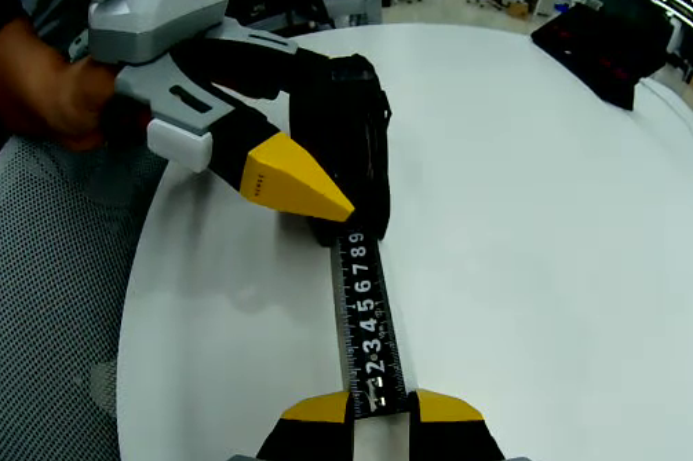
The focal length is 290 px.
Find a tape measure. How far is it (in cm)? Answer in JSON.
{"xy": [376, 388], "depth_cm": 10.6}
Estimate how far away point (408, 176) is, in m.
0.20
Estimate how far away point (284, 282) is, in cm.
16.1
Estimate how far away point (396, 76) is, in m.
0.29
